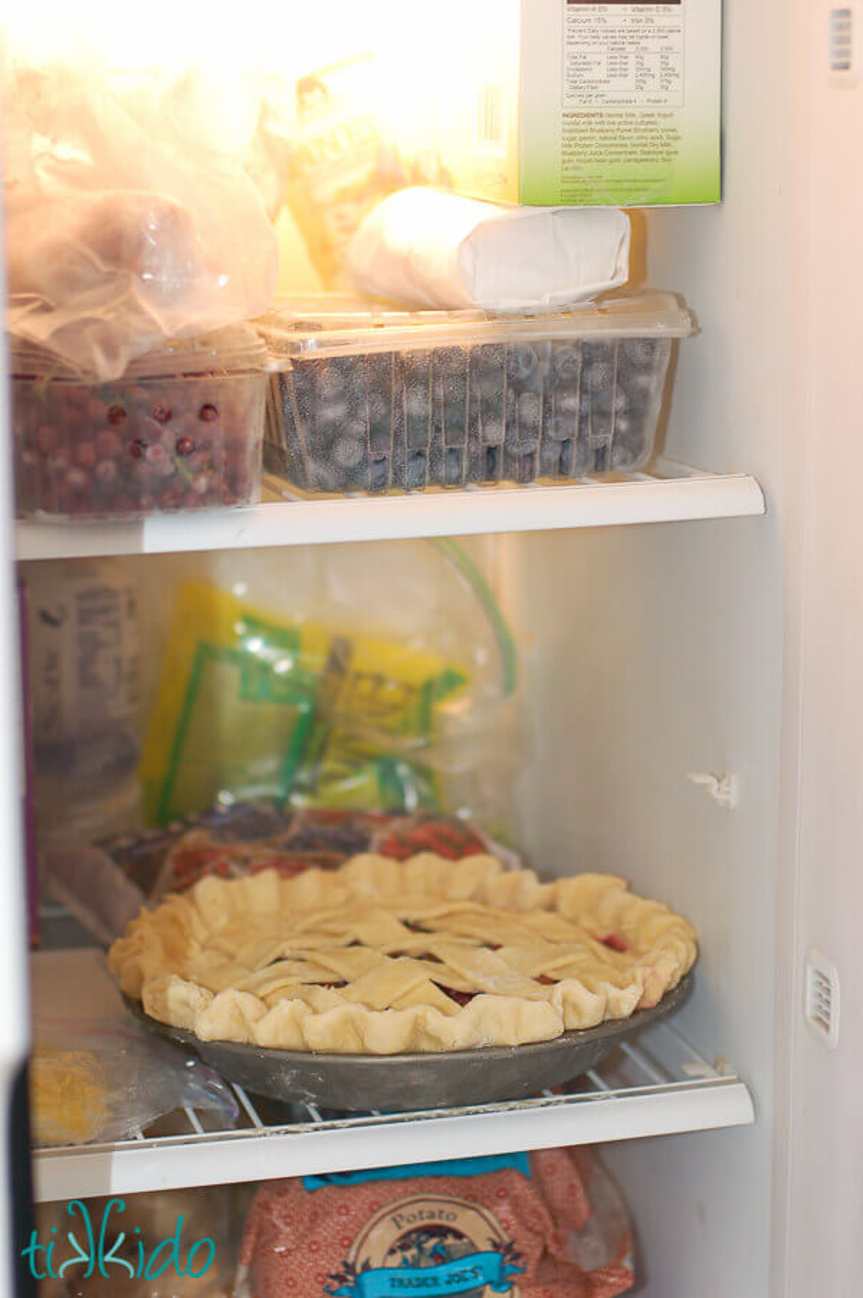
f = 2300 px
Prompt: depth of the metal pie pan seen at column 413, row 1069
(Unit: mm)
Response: Estimated at 950 millimetres.

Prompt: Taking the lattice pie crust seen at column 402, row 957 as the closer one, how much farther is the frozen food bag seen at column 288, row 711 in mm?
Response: Around 316 millimetres, I think.

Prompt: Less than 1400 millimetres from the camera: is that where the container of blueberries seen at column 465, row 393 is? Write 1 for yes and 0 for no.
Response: 1

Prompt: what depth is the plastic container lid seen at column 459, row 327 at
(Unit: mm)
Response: The camera is 961 millimetres from the plastic container lid seen at column 459, row 327.

